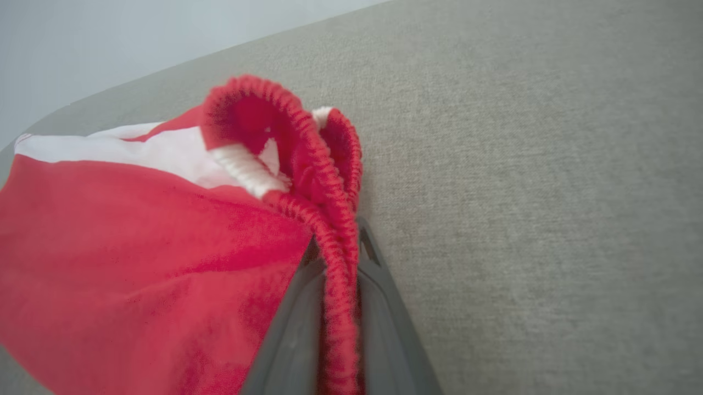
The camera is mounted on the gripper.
(1) How far from the camera would you say the spot at pixel column 485, row 287 is? Answer in inches. Leave out the unit.
Solution: 3.6
(2) Please tell me the depth of the spot at pixel column 435, row 321 as seen from the camera. Answer in inches. Leave out the unit.
Solution: 3.6
(3) Who's closer to the camera, the spot at pixel column 336, row 41 or the spot at pixel column 208, row 201?
Solution: spot at pixel column 208, row 201
